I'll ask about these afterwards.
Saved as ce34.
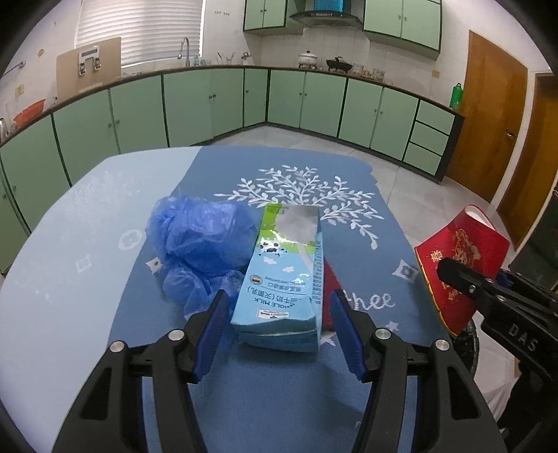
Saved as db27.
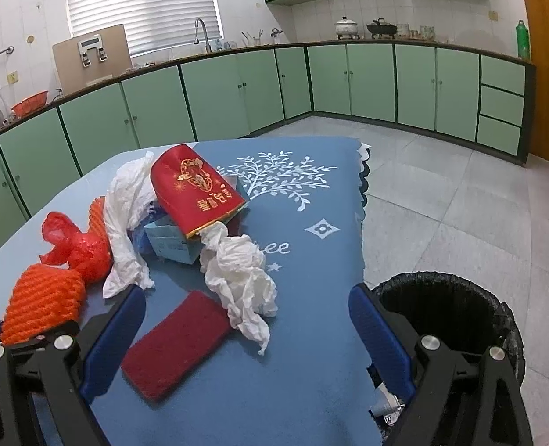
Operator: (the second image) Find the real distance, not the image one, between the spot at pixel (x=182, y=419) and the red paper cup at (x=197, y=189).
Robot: It comes to 17.4 cm.
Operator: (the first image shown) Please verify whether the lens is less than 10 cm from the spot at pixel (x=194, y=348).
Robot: yes
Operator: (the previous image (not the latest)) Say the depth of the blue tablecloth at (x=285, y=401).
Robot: Close to 10.2 cm.
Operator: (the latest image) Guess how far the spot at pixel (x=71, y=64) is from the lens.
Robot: It's roughly 114.4 cm from the lens.
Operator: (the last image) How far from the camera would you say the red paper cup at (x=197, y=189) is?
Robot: 21.6 cm.
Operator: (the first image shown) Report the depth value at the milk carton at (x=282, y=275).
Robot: 14.7 cm, roughly.
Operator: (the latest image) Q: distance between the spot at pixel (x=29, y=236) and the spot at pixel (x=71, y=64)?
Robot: That's roughly 160.8 cm.
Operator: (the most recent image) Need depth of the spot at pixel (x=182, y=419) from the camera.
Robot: Close to 12.4 cm.
